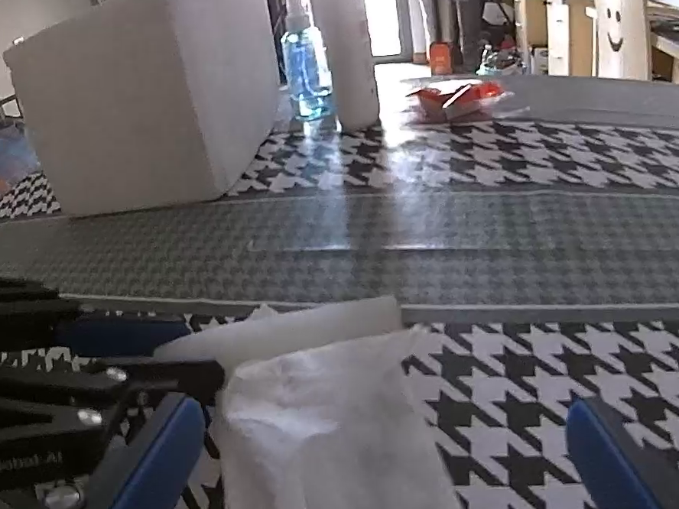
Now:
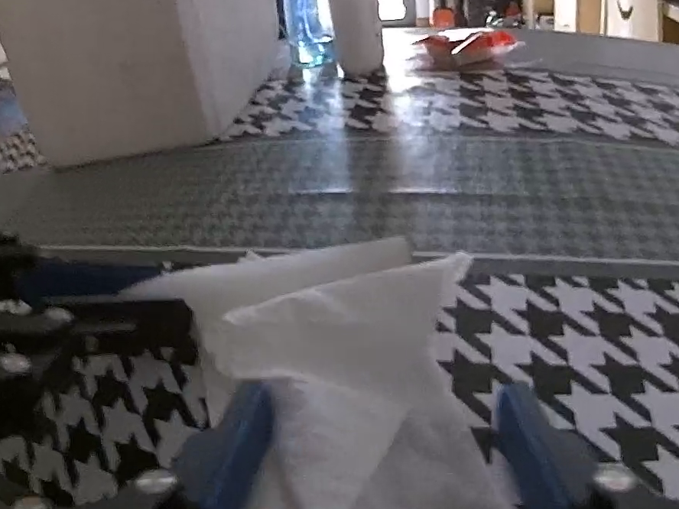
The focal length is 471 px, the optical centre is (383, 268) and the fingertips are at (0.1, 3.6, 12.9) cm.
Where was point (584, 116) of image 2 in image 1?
[565, 166]
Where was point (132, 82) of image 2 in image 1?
[144, 141]
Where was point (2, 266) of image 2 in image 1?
[48, 319]
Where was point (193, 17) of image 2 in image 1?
[200, 81]
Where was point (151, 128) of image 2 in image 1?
[163, 184]
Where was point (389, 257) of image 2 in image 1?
[382, 314]
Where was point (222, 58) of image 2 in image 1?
[228, 119]
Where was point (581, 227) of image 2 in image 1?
[556, 277]
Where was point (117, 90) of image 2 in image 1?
[130, 148]
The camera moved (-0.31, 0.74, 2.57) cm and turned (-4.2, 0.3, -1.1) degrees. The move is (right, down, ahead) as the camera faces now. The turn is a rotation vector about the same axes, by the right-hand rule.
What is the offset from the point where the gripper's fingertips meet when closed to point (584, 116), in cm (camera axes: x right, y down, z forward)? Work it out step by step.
Match in image 1: (565, 166)
Lens distortion: too large to triangulate
Depth ≈ 26.6 cm
Right of the camera ≈ 12.7 cm
Down from the camera ≈ -9.6 cm
Offset = (right, down, depth) - fingertips = (12.7, -9.6, 26.6) - (0.1, 3.6, 12.9) = (12.6, -13.2, 13.7) cm
Between the fingers? no
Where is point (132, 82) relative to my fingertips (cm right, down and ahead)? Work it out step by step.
Match in image 1: (144, 141)
Lens distortion: too large to triangulate
Depth ≈ 25.0 cm
Right of the camera ≈ -15.9 cm
Down from the camera ≈ -11.9 cm
Offset = (right, down, depth) - fingertips = (-15.9, -11.9, 25.0) - (0.1, 3.6, 12.9) = (-16.0, -15.5, 12.1) cm
Between the fingers? no
